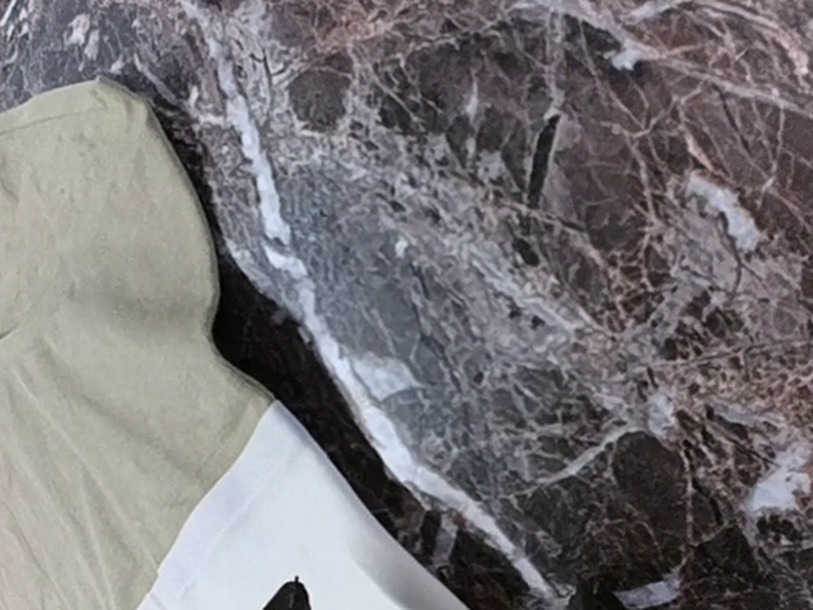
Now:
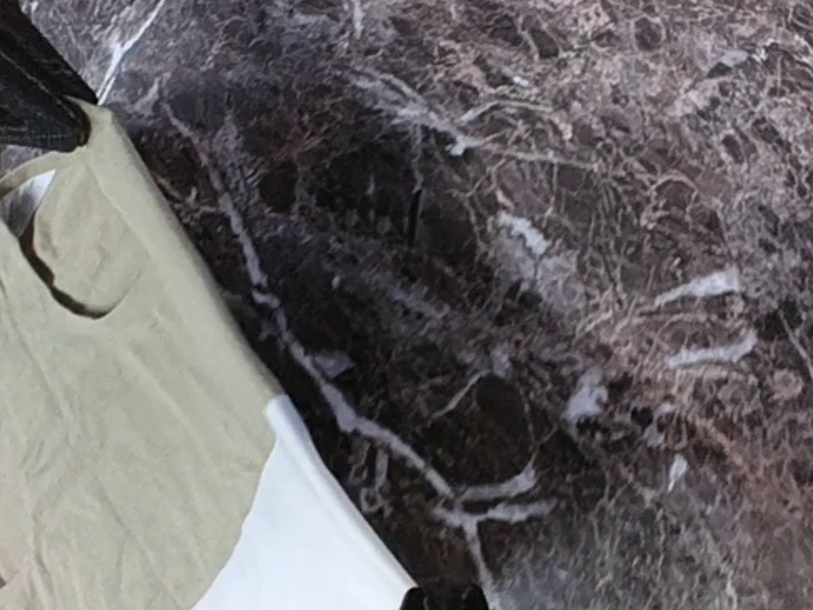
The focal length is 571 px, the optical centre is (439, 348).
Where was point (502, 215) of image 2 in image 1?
[692, 178]
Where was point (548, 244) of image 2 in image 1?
[763, 237]
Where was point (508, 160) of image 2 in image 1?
[708, 91]
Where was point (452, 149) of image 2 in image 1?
[615, 58]
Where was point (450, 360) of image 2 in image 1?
[580, 401]
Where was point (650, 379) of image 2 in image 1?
out of view
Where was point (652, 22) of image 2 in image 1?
out of view
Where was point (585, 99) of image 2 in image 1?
out of view
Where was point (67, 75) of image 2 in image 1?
moved
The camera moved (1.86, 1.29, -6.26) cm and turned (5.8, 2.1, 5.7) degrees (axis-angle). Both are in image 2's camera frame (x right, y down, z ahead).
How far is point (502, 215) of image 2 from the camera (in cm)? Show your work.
In image 1: (692, 178)
Lens distortion: too large to triangulate
Estimated depth ≈ 15.0 cm
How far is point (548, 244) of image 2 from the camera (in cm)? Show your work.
In image 1: (763, 237)
Lens distortion: too large to triangulate
Estimated depth ≈ 14.6 cm
